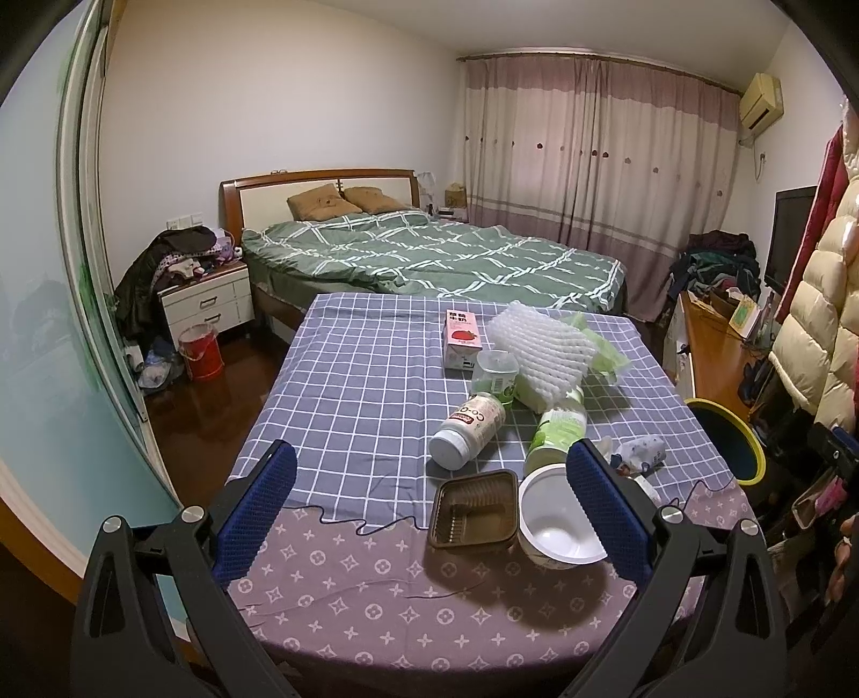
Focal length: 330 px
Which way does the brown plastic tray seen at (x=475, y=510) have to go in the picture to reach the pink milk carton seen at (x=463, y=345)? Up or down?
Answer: up
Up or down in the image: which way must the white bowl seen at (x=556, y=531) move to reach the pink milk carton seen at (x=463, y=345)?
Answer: up
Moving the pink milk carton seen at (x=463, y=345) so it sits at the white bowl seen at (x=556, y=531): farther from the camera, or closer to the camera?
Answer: closer
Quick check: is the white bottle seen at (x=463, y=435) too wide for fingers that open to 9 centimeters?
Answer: no
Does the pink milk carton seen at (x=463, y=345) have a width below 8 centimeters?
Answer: yes
